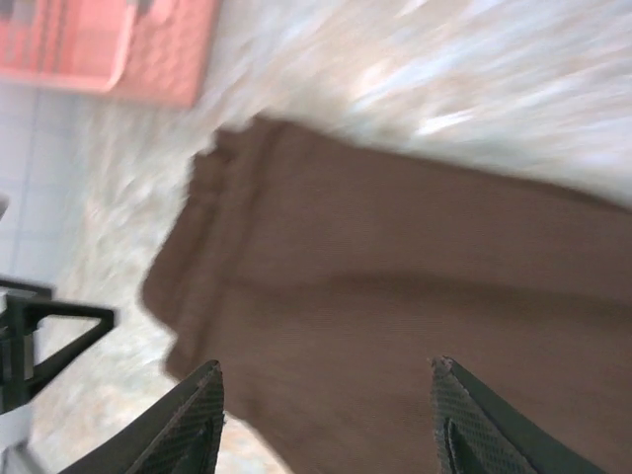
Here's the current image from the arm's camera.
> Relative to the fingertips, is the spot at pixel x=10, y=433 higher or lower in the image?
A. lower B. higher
A.
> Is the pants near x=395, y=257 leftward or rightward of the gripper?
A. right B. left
A.
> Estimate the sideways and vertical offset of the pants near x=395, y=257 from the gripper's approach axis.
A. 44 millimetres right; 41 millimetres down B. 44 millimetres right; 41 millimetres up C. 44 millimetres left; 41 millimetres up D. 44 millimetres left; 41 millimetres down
A.
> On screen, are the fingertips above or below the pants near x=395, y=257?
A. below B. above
A.
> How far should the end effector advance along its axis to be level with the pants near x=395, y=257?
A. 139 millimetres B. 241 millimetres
A.
